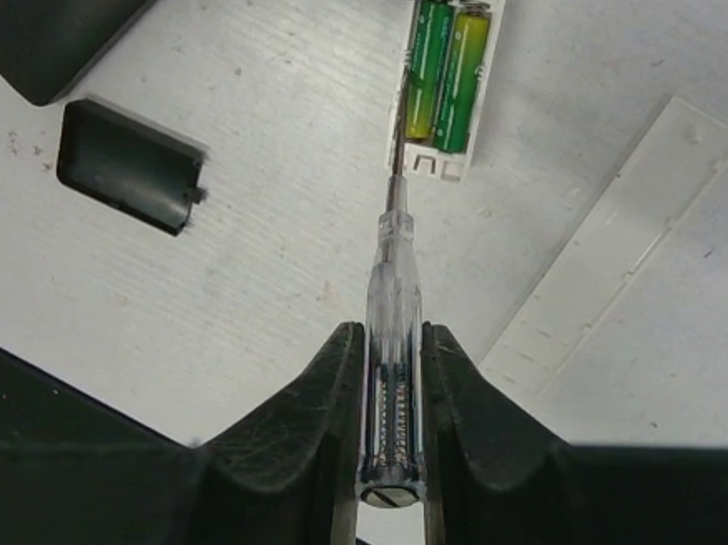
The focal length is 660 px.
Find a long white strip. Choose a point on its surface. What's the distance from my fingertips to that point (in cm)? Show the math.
Where the fingertips would meet: pixel (390, 334), depth ~ 14.9 cm
Long white strip: pixel (685, 147), depth ~ 21.9 cm
Ahead = object depth - fingertip depth = 21.9 - 14.9 = 7.0 cm
Right of the fingertips ~ 9.8 cm
Down from the fingertips ~ -5.4 cm
Total distance = sqrt(ahead**2 + right**2 + down**2) = sqrt(7.0**2 + 9.8**2 + (-5.4)**2) = 13.2 cm
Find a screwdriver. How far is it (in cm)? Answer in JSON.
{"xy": [391, 482], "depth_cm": 11.6}
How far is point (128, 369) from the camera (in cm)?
31.9
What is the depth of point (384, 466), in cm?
11.8
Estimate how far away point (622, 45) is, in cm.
21.1
